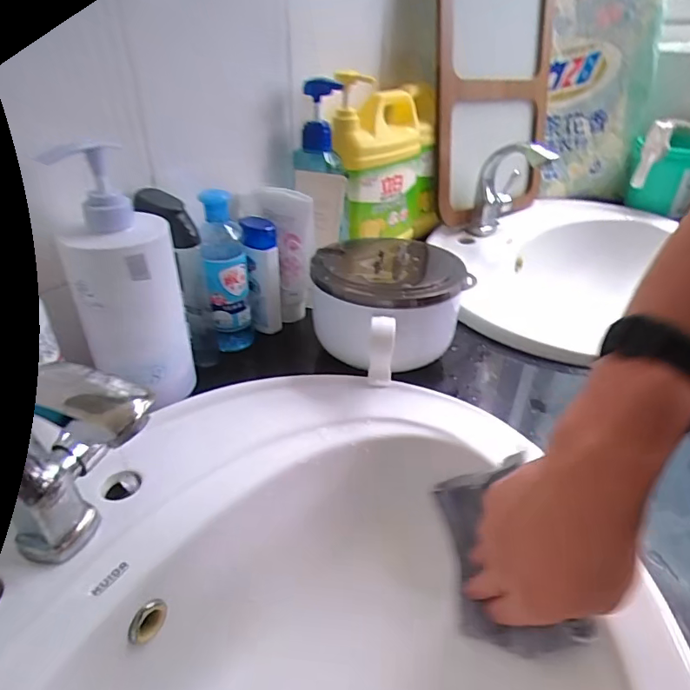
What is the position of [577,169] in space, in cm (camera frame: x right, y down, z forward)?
(43.1, -32.5, 92.8)

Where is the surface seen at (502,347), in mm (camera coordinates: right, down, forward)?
(177, 2, 563)

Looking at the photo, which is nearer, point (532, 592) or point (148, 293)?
point (532, 592)

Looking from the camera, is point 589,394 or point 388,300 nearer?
point 589,394

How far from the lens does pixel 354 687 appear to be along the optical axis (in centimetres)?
38.0

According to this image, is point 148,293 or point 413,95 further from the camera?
point 413,95

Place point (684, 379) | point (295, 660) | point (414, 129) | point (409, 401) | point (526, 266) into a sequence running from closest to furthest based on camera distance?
point (684, 379) < point (295, 660) < point (409, 401) < point (414, 129) < point (526, 266)

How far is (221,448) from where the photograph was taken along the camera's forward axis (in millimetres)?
411

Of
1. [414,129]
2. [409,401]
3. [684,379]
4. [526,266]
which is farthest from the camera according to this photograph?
[526,266]

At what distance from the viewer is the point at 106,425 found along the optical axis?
9.56 inches

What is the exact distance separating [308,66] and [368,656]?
3.569 ft

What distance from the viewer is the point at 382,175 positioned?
0.634 meters

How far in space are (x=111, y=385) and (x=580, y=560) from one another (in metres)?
0.260

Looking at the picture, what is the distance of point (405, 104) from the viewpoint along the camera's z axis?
0.654 m

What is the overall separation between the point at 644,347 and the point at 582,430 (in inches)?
2.20

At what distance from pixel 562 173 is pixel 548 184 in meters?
0.034

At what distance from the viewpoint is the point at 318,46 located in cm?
100.9

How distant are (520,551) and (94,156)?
38.5 centimetres

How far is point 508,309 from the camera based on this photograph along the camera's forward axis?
807mm

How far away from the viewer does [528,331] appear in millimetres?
817

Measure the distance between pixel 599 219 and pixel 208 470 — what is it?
80.7 cm

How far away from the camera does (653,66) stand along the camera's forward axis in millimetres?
876

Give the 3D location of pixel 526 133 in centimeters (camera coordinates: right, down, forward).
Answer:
(32.3, -37.7, 89.1)
